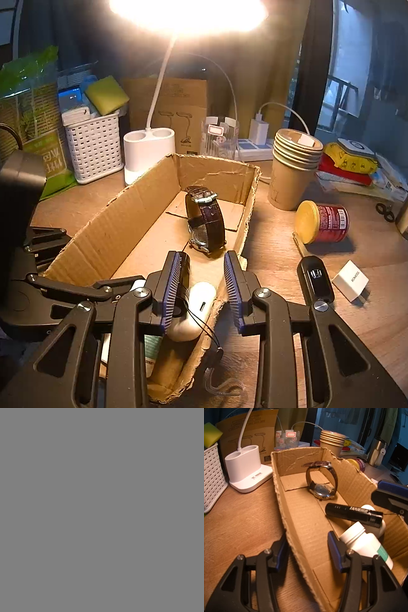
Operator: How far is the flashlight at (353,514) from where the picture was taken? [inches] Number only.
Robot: 4.4
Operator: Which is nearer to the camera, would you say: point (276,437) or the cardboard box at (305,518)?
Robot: cardboard box at (305,518)
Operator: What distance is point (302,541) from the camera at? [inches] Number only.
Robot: 4.8
